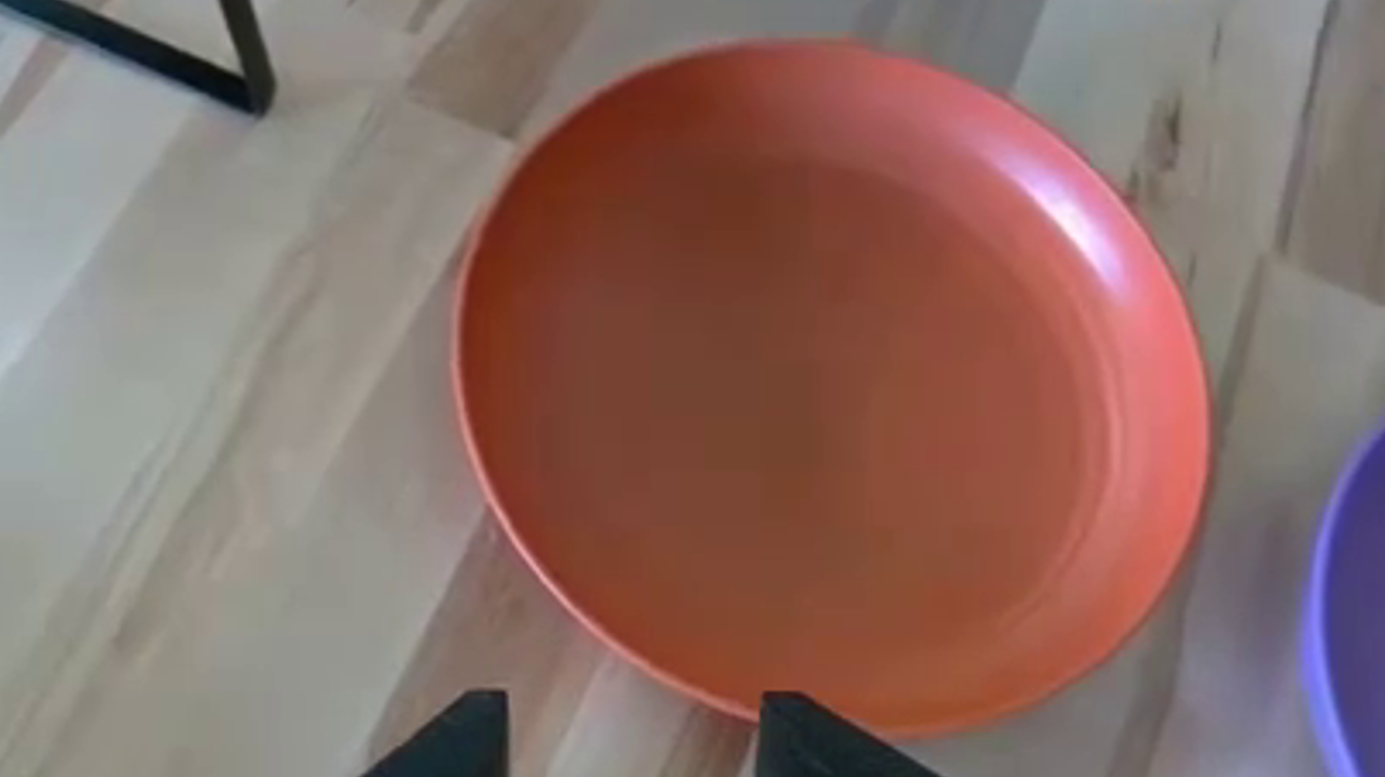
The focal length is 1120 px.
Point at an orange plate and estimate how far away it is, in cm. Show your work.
Position in the image: (833, 403)
Opposite edges: (458, 342), (1206, 425)
Size in the image = sqrt((1206 - 458)**2 + (425 - 342)**2) = 753 px
Actual size ~ 19.7 cm
Depth = focal length * actual size / size in the image = 1120 * 19.7 / 753 = 29.3 cm
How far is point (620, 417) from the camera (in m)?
0.303
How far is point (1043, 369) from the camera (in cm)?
31.7
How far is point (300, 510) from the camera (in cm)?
29.8
